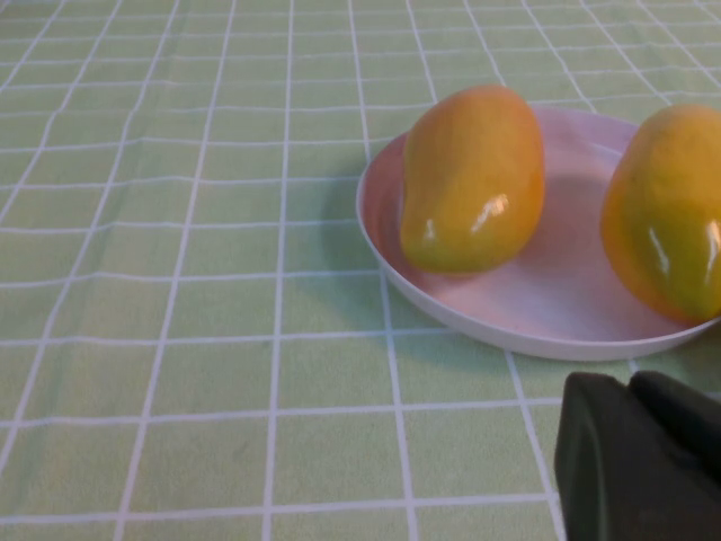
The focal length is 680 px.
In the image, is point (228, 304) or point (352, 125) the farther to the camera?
point (352, 125)

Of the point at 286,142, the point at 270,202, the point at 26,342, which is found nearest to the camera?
the point at 26,342

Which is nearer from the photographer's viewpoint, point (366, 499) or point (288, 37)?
point (366, 499)

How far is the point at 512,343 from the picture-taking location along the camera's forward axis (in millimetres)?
266

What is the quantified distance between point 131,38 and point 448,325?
37.7cm

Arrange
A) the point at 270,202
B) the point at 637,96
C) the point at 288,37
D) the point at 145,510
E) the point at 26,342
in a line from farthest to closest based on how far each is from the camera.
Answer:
the point at 288,37 → the point at 637,96 → the point at 270,202 → the point at 26,342 → the point at 145,510

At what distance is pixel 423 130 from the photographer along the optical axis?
1.040ft

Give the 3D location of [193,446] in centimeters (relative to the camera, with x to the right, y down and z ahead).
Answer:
(-5.9, 6.1, 24.8)

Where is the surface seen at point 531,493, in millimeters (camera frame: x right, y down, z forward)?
(59, 72, 232)

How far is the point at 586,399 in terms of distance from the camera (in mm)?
99

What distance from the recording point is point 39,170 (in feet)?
1.266

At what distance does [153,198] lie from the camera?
1.192ft

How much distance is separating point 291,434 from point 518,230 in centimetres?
12.4

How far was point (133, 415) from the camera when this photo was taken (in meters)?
0.259

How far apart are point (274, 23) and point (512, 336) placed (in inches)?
15.12

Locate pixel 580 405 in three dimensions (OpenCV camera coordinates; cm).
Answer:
(3.2, 1.8, 9.9)

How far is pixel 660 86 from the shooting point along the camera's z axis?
17.94 inches

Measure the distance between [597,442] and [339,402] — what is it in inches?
7.14

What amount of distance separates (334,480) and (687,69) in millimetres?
399

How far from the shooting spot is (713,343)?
0.281m

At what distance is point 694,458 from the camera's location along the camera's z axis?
83 mm

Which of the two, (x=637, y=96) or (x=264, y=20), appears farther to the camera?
(x=264, y=20)

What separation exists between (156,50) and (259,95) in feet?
0.358
